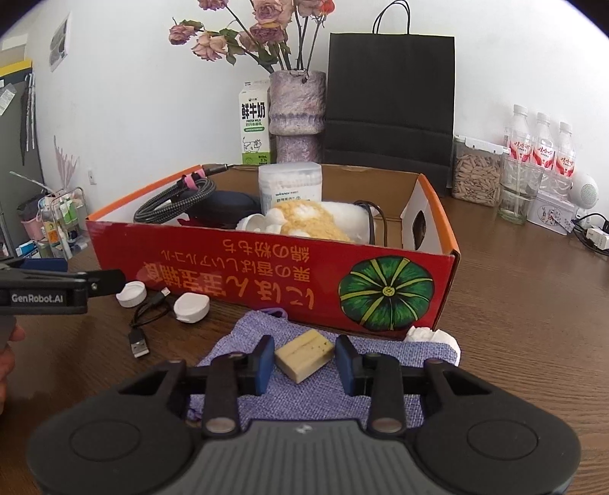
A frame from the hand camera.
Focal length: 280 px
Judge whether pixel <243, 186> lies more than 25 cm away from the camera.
Yes.
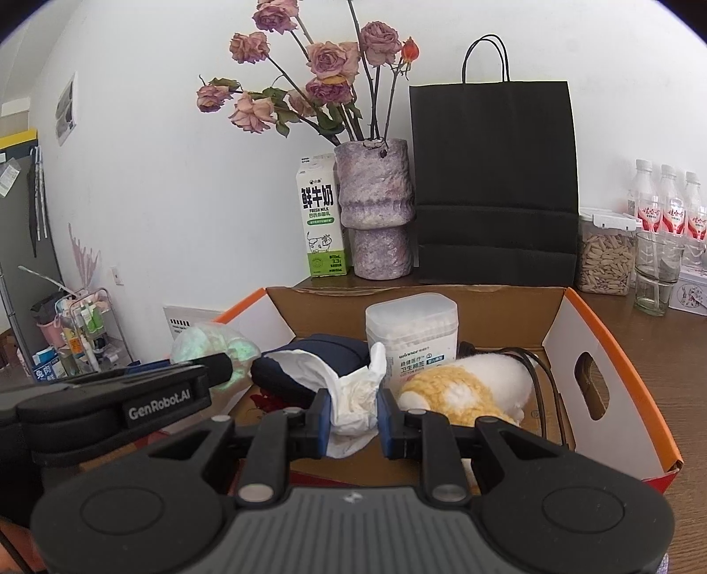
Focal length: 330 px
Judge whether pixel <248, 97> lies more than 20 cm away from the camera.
Yes.
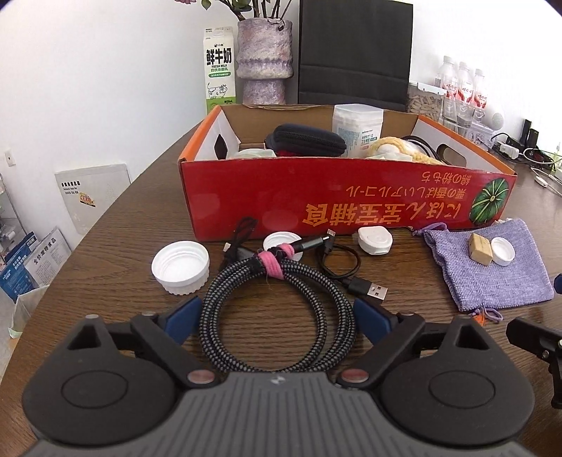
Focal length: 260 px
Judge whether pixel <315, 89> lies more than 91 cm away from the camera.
No.
